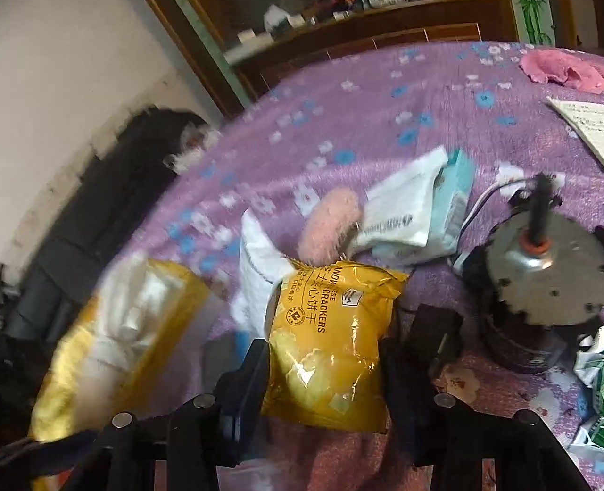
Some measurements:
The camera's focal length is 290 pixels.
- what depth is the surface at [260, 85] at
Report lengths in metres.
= 1.263
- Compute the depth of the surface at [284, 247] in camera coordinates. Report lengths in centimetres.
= 22.4
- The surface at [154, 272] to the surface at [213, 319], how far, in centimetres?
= 6.2
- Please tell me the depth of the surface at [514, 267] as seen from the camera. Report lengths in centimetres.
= 8.4
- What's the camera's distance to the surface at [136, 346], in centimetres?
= 16.5
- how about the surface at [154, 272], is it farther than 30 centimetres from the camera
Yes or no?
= No
